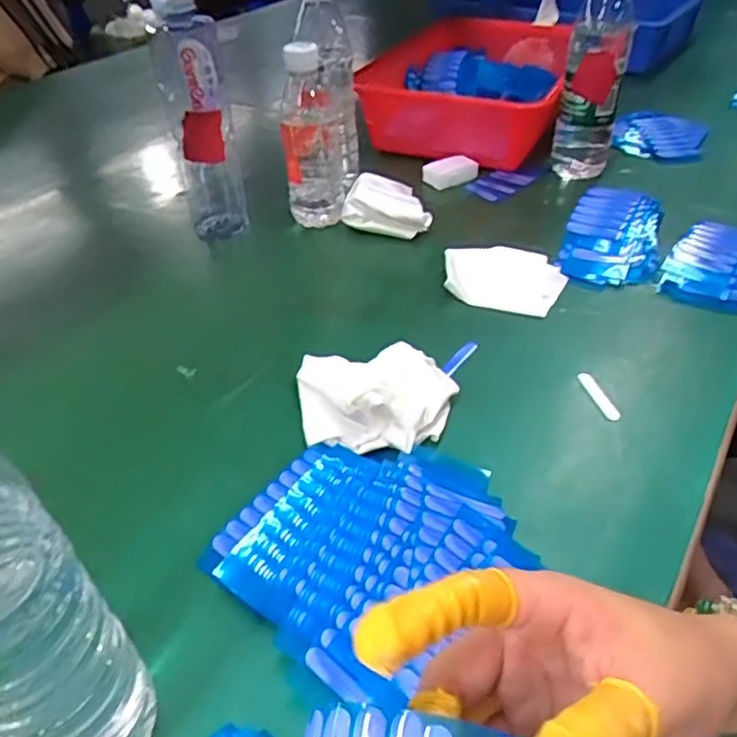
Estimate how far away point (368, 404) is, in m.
0.444
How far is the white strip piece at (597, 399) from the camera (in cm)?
47.9
